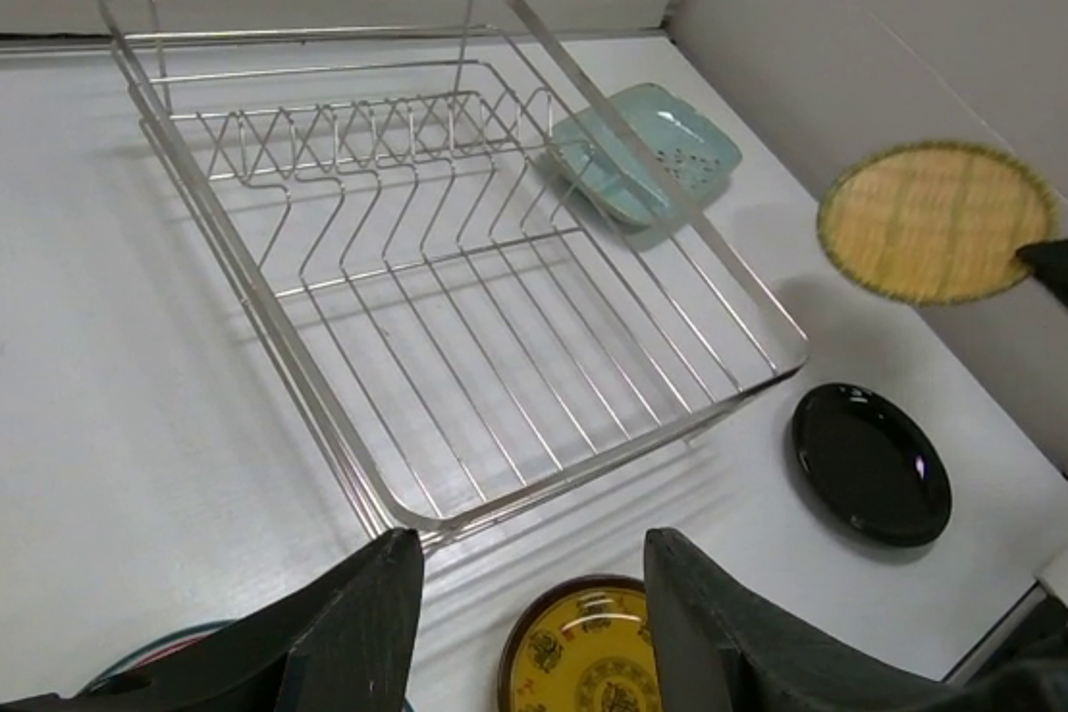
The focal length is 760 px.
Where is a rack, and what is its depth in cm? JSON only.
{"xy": [482, 344], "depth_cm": 54.3}
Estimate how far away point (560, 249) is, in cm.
62.4
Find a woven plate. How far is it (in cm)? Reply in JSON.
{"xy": [924, 222], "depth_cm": 60.4}
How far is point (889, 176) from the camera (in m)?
0.63
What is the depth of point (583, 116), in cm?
71.1
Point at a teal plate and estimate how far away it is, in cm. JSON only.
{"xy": [696, 151], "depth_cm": 75.0}
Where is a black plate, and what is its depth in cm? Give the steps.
Position in the image: (868, 460)
Edge pixels: (803, 397), (940, 533)
Size in the image = sqrt((940 - 803)^2 + (533 - 397)^2) = 193 px
Real size: about 14.9 cm
Distance from the camera = focal length * real size / size in the image = 760 * 14.9 / 193 = 58.7 cm
